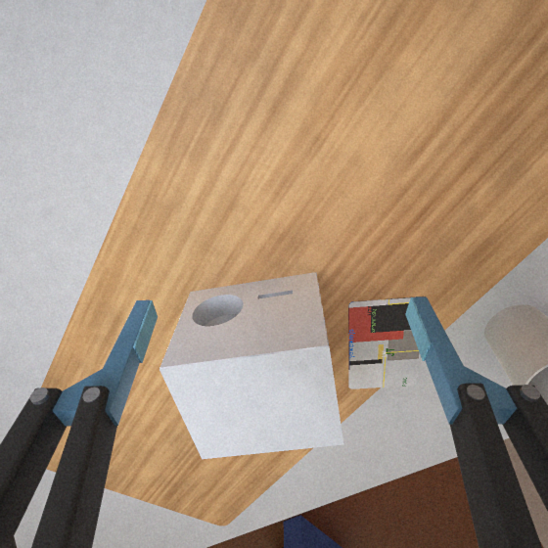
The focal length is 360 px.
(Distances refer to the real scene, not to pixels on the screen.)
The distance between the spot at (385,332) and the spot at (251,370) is 12.1 centimeters.
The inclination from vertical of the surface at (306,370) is 90°.
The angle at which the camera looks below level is 60°.
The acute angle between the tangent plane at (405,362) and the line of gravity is 90°.
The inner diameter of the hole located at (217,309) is 3.2 centimeters.
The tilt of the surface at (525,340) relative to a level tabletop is 85°.
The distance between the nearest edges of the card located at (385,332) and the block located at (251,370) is 1.5 centimeters.
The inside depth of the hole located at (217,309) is 1.6 centimeters.
